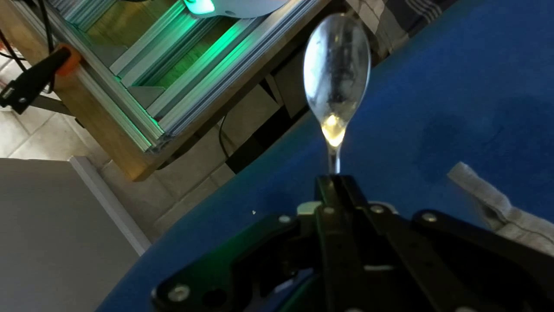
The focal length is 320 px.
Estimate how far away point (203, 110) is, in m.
0.41
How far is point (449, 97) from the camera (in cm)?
30.3
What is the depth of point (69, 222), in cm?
94.3
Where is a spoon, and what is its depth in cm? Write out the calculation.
Position in the image: (336, 69)
Opposite edges: (306, 94), (364, 94)
Apparent size = 364 - 306 = 58 px
Physical size: about 3.0 cm
Depth = focal length * physical size / apparent size = 320 * 3.0 / 58 = 16.6 cm
